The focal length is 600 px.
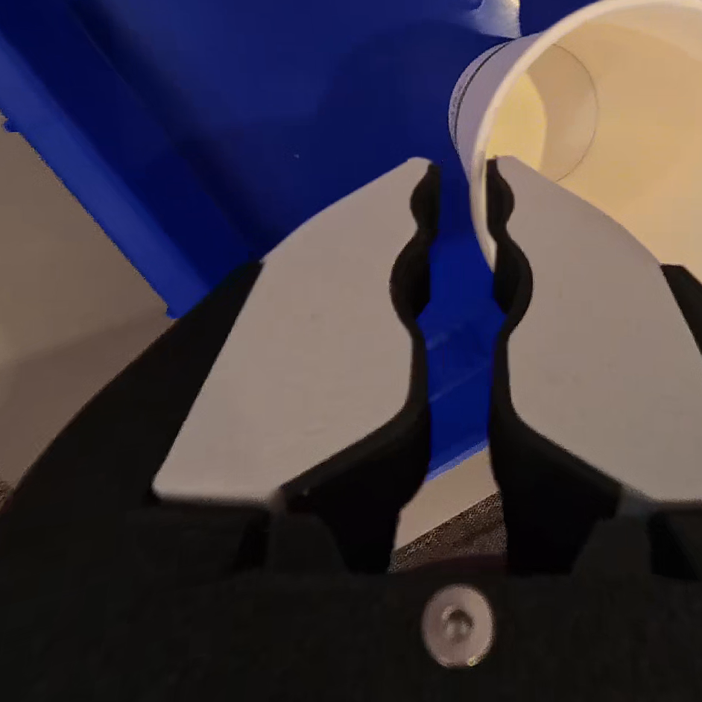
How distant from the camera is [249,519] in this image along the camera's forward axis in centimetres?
7.0

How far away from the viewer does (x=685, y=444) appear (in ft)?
0.22

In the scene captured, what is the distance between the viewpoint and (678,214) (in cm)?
15.5

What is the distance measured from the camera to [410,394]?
0.08 meters

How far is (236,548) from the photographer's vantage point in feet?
0.22

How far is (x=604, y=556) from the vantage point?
6.0cm

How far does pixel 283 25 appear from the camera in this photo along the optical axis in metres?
0.21
